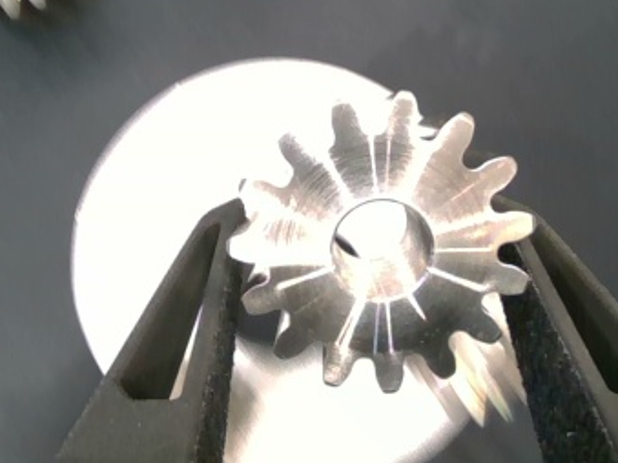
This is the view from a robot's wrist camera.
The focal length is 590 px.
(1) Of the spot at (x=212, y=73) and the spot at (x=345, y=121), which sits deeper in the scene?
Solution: Looks like the spot at (x=212, y=73).
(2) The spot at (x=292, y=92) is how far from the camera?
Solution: 195 millimeters.
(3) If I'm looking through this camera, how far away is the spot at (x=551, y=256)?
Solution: Maybe 99 millimeters.
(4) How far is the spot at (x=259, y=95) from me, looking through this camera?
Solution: About 195 millimeters from the camera.
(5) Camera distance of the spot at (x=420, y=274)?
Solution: Approximately 98 millimeters.
